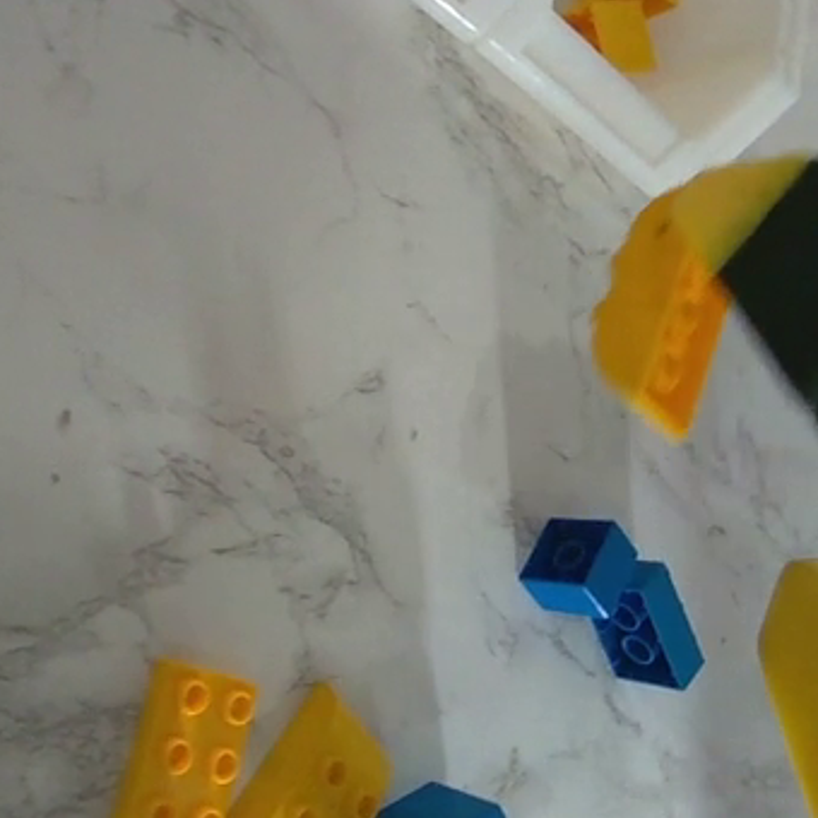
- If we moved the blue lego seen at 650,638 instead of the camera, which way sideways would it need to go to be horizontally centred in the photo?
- left
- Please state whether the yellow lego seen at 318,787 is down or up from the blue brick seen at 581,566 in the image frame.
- down
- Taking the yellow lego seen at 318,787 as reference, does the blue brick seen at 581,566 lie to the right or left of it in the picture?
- right
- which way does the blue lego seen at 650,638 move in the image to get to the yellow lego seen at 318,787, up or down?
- down
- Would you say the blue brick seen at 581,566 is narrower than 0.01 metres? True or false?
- false
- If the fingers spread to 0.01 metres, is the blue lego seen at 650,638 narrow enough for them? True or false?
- false
